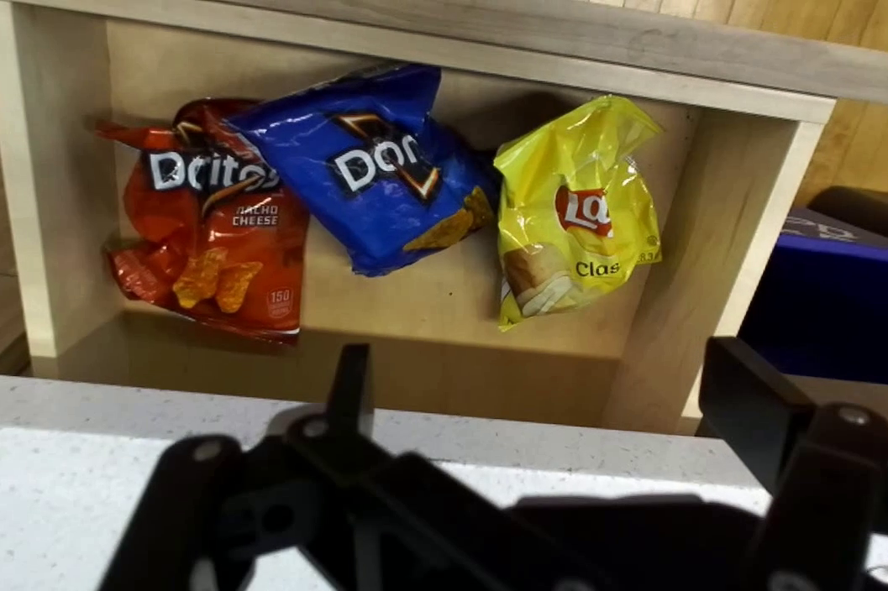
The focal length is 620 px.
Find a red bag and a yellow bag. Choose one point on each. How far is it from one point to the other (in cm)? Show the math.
Red bag: at (215, 236), depth ≈ 34.5 cm
Yellow bag: at (580, 209), depth ≈ 33.3 cm
Offset in the image plane ≈ 20.2 cm
Depth offset = 34.5 − 33.3 = 1.2 cm
Distance = √(offset in the image plane² + depth offset²) = √(20.2² + 1.2²) = 20.2 cm
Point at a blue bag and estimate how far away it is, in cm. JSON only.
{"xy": [382, 167], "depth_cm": 30.8}
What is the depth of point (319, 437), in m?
0.11
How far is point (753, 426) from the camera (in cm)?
13.7
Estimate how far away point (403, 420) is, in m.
0.30
